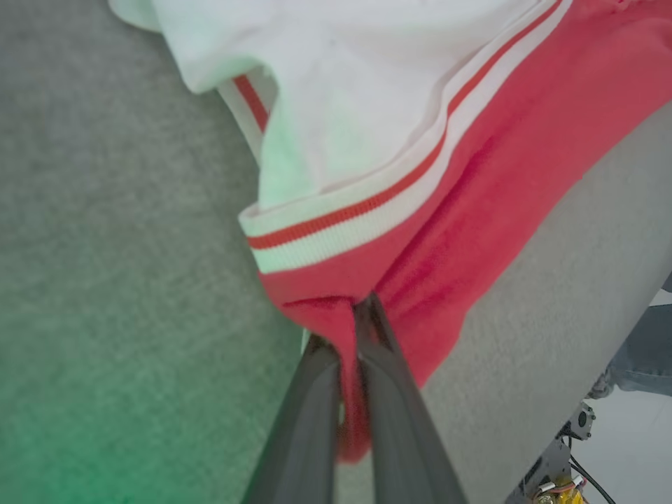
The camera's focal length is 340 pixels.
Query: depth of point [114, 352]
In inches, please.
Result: 3.3 inches
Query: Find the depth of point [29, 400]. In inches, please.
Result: 3.1 inches
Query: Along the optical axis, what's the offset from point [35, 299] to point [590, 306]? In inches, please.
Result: 3.3 inches
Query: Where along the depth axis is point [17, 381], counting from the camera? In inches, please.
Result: 3.0 inches
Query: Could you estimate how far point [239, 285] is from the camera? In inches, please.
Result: 3.7 inches
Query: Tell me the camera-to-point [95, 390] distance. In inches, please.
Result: 3.2 inches
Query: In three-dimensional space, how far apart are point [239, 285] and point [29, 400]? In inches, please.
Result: 2.0 inches
